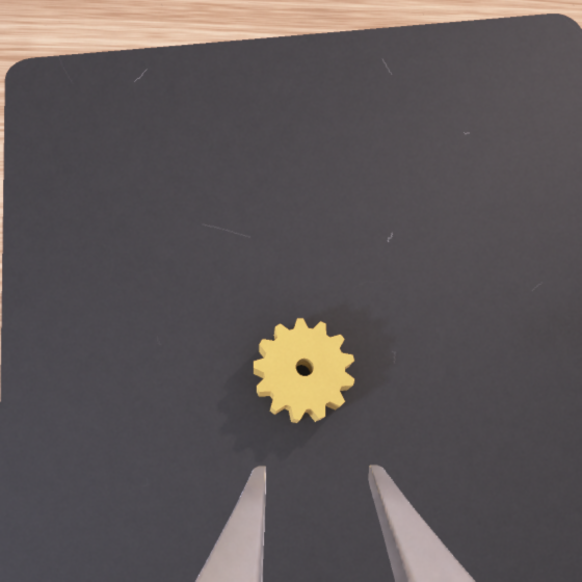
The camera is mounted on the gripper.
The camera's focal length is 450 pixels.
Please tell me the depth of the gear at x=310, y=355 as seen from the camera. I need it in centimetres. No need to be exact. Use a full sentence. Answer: The gear at x=310, y=355 lies at roughly 19 cm from the camera.
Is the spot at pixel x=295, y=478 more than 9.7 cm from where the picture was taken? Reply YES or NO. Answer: YES
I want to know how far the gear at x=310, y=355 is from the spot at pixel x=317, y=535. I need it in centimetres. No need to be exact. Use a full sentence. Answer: The real-world distance between the gear at x=310, y=355 and the spot at pixel x=317, y=535 is approximately 7 cm.
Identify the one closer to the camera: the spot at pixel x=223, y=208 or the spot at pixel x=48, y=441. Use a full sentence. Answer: When the spot at pixel x=223, y=208 and the spot at pixel x=48, y=441 are compared by distance to the camera, the closer is the spot at pixel x=48, y=441.
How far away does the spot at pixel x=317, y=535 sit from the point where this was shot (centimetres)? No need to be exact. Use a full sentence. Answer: Measured from the camera, the spot at pixel x=317, y=535 is 18 cm away.
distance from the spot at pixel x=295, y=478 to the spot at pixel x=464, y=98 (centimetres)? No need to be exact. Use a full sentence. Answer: distance from the spot at pixel x=295, y=478 to the spot at pixel x=464, y=98 is roughly 23 cm
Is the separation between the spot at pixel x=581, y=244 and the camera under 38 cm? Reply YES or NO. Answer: YES
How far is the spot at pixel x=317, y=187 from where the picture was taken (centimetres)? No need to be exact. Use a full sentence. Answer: The distance from the camera to the spot at pixel x=317, y=187 is 23 cm.
